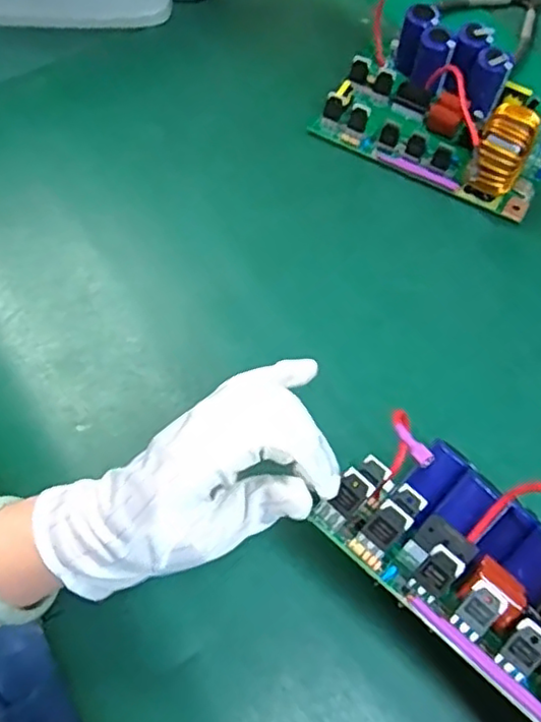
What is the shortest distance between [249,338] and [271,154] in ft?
0.590

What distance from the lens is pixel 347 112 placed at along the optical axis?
553mm

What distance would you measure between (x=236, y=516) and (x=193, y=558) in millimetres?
30

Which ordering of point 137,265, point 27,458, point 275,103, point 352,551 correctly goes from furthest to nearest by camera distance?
1. point 275,103
2. point 137,265
3. point 27,458
4. point 352,551

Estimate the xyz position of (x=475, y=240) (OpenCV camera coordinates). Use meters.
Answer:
(0.165, -0.097, 0.521)

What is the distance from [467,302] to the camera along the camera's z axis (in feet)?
1.627

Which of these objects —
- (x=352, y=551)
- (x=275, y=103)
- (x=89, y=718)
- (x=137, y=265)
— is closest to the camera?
(x=352, y=551)

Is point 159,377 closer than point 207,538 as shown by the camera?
No

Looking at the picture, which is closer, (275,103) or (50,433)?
(50,433)

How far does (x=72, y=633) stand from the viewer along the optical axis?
1.241 feet

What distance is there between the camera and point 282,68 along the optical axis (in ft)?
1.981

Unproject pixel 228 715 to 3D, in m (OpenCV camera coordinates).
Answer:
(-0.024, 0.202, 0.358)

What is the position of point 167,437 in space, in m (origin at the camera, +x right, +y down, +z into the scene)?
(-0.051, 0.038, 0.315)

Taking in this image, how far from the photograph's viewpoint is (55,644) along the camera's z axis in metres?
0.378

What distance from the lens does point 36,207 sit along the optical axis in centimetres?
52.2

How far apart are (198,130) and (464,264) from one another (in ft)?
0.847

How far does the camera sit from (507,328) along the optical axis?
487 millimetres

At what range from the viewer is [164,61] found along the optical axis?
1.978 feet

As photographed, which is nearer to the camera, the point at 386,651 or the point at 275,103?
the point at 386,651

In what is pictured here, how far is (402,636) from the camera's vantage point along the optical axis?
14.82 inches

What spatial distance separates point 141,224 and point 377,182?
200 mm

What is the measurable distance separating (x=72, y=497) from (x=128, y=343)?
158mm

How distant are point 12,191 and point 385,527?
41.2cm
